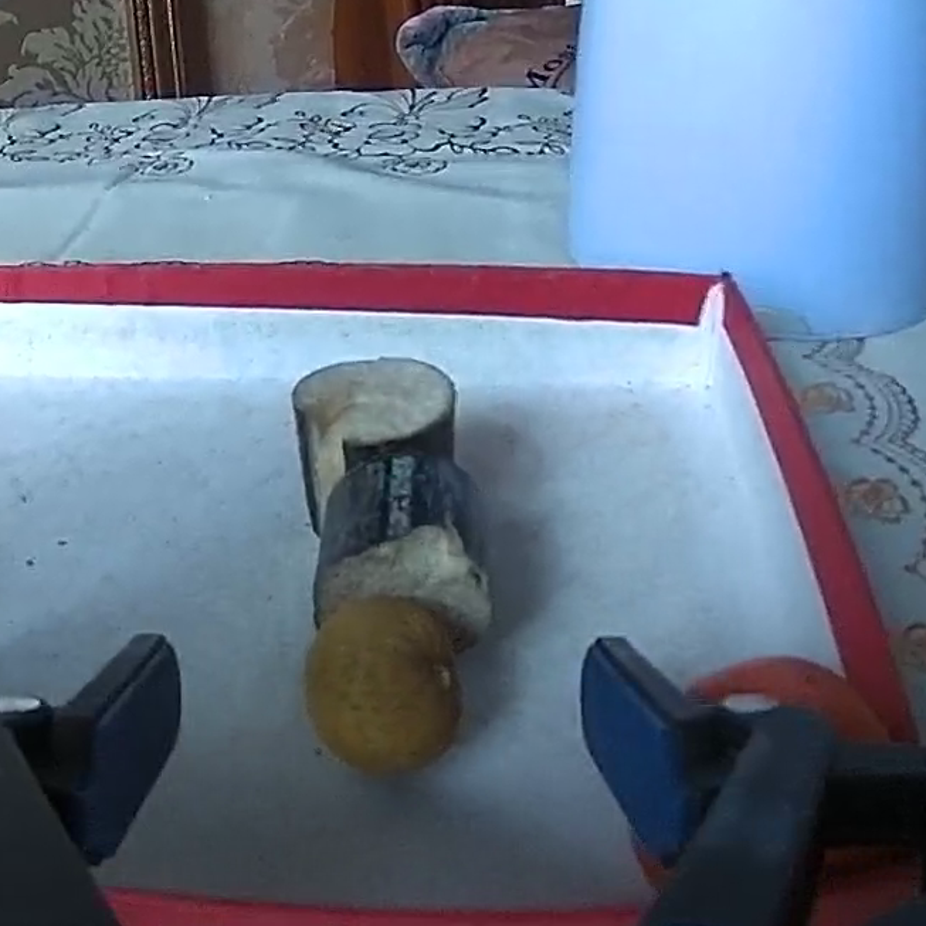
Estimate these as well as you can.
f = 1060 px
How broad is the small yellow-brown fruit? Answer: Roughly 1 in
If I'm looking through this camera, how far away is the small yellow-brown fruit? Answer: Roughly 7 in
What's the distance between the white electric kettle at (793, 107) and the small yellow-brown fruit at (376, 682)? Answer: Roughly 9 in
